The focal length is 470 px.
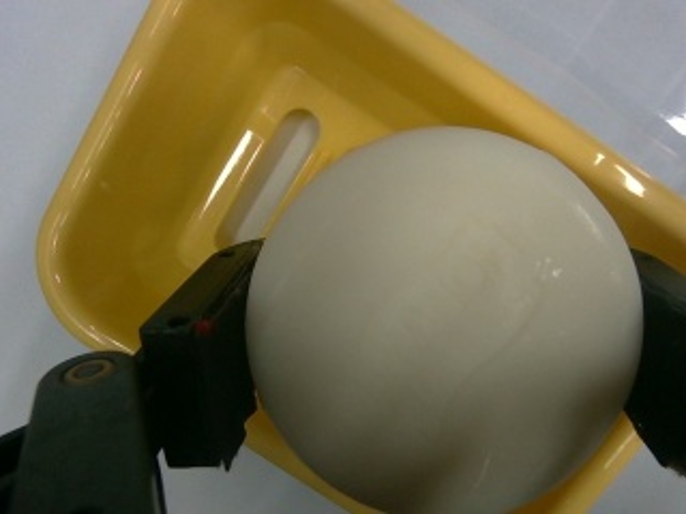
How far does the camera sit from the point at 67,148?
140 mm

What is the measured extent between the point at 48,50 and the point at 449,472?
0.485 feet

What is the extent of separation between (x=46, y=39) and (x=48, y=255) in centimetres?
7.1

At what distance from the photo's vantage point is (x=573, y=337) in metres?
0.066

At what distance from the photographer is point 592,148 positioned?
8.3 cm

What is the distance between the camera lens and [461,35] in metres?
0.115

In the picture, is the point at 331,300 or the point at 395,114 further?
the point at 395,114

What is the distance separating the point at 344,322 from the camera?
7.1cm

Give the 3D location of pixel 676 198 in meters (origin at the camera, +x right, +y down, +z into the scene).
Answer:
(0.063, -0.011, 0.082)

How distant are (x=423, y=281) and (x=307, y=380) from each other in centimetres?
2.4

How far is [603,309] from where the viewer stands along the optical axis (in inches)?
2.63

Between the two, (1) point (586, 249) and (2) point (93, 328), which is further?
(2) point (93, 328)

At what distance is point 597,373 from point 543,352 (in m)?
0.010

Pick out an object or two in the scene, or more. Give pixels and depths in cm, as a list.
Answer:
- yellow tray [133,183]: 11.1 cm
- white ball [444,322]: 6.7 cm

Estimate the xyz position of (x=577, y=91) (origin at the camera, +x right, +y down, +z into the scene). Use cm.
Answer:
(6.0, -4.2, 11.3)

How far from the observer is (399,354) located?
0.227 feet

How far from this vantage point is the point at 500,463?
0.070 m
